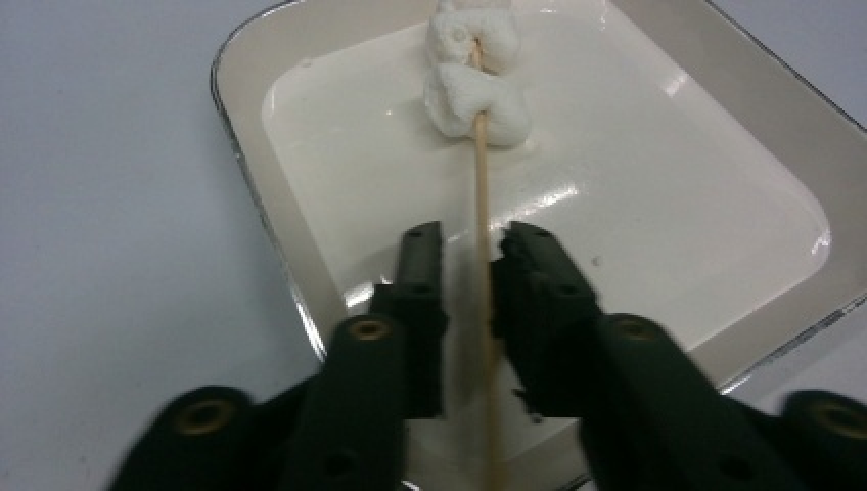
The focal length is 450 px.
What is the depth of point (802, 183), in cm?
12.8
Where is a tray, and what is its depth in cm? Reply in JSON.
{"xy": [688, 170], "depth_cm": 13.3}
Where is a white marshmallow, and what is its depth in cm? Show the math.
Position in the image: (485, 25)
Endpoints: (428, 39), (518, 39)
Size in pixels = 518 - 428 = 90 px
True size ≈ 2.6 cm
Distance = focal length * true size / size in pixels = 450 * 2.6 / 90 = 13.0 cm
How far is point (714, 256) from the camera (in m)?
0.120
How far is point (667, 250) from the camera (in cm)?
12.1
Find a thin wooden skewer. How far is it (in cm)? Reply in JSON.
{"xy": [491, 444], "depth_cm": 9.8}
